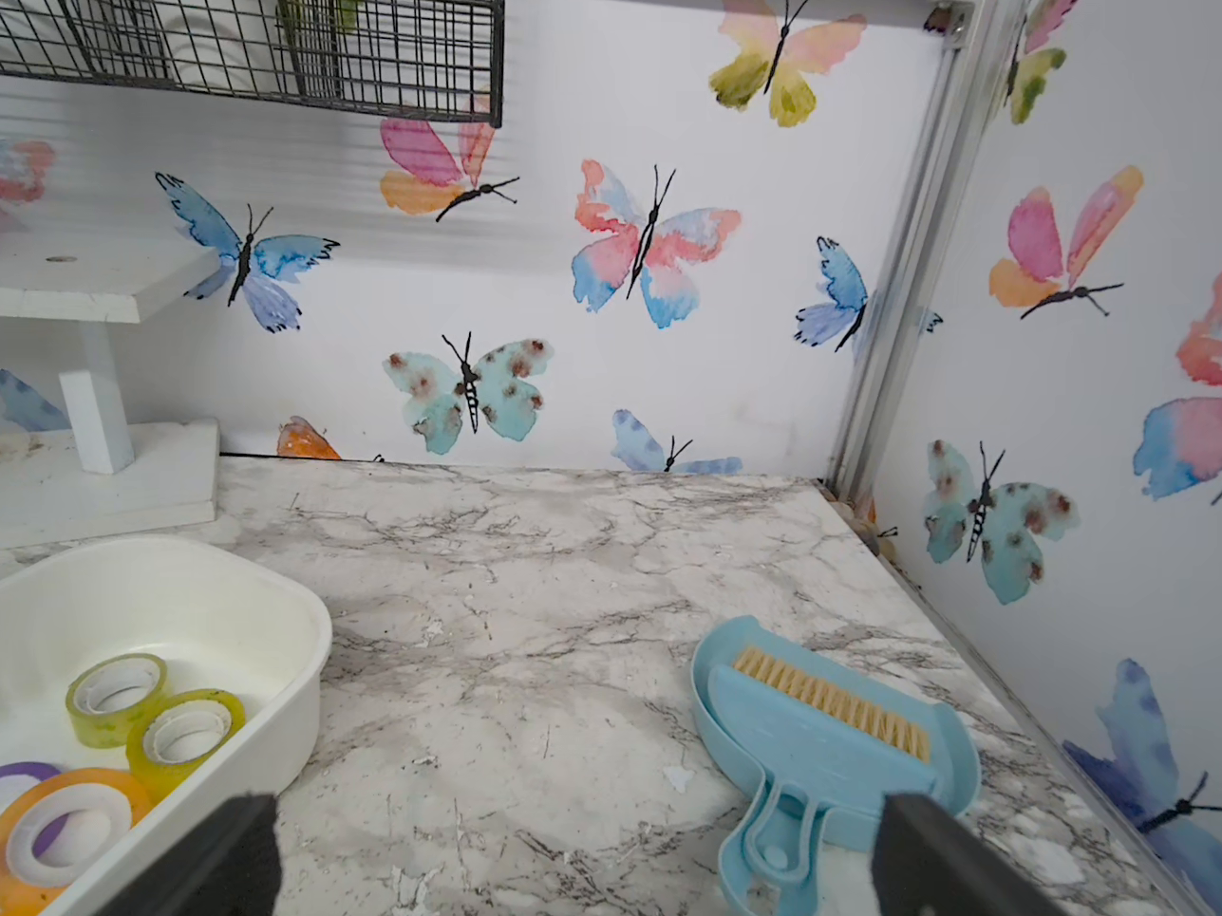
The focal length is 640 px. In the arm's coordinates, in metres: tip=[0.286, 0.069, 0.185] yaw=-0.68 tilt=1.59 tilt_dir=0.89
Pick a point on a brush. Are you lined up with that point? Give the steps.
Brush: pixel (827, 738)
Going straight down, the gripper lands: below the picture
Offset right in the picture ≈ 0.148 m
Offset up in the picture ≈ 0.176 m
Picture right, in the arm's axes = (cos(yaw), sin(yaw)) = (cos(-0.68), sin(-0.68)) = (0.778, -0.629)
Picture up, in the arm's axes = (-sin(yaw), cos(yaw)) = (0.629, 0.778)
Move = offset right * picture right + offset up * picture up = 0.148 * (0.778, -0.629) + 0.176 * (0.629, 0.778) = (0.226, 0.044) m
Target = tip + move = (0.286, 0.069) + (0.226, 0.044) = (0.512, 0.113) m
Length of the move = sqrt(0.226^2 + 0.044^2) = 0.230 m
Lined up (within 0.02 m)? 0.230 >= 0.02, so no
